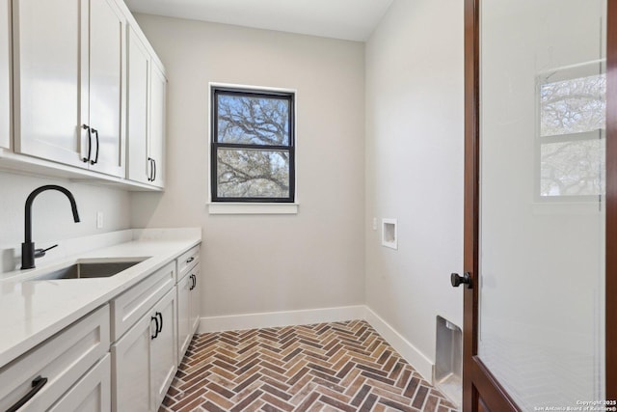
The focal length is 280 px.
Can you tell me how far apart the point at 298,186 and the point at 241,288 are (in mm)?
1230

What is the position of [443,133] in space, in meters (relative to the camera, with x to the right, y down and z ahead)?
(0.92, -0.49, 1.88)

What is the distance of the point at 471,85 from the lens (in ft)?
3.70

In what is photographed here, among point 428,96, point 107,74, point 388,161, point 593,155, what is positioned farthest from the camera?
point 388,161

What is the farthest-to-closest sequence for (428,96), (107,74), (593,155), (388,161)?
(388,161), (428,96), (107,74), (593,155)

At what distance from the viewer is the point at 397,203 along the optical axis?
8.15 ft

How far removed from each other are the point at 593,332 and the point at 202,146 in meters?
2.93

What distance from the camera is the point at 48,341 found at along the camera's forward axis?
0.72 metres

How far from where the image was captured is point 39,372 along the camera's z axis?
69 centimetres

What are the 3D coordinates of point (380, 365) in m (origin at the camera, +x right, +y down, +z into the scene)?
(0.58, 1.29, 2.24)

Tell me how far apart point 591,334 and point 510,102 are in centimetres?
71

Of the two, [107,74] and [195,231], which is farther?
[195,231]

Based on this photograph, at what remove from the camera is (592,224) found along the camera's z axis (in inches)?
25.9

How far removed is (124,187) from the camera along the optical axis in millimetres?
2400

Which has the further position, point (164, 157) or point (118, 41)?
point (164, 157)

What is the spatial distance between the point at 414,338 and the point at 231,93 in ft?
9.57

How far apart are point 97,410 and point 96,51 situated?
1687 millimetres

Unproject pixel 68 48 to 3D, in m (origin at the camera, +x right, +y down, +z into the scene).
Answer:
(-1.10, -0.72, 1.28)

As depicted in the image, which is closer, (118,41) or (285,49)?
(118,41)

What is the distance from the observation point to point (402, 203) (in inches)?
94.7

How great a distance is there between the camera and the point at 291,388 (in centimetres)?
194

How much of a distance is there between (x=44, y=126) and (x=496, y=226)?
1.79m

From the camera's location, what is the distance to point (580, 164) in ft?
2.26
